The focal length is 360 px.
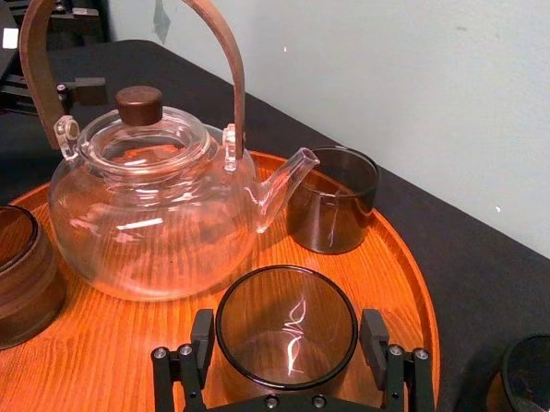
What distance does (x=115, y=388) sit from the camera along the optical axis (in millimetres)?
197

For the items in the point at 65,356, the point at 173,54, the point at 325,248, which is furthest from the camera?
the point at 173,54

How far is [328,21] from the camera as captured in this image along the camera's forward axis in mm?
393

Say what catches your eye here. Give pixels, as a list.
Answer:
- glass (287, 328)

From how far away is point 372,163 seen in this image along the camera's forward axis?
0.281 meters

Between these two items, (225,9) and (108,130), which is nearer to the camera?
(108,130)

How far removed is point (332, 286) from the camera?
0.599 feet

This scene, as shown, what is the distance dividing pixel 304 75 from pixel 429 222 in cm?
24.1

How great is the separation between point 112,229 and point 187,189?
0.159 feet

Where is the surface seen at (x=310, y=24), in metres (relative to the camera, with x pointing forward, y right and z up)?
(0.415, 0.041, 0.207)

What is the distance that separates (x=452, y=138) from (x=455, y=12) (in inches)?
4.12

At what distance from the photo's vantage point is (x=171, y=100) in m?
0.517

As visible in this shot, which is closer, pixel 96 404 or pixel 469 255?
pixel 96 404

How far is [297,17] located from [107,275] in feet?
1.174

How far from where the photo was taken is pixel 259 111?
50.4cm

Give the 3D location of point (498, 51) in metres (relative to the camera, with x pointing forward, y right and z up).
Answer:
(0.280, 0.173, 0.120)

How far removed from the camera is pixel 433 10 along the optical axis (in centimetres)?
30.5

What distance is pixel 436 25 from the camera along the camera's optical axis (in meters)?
0.308
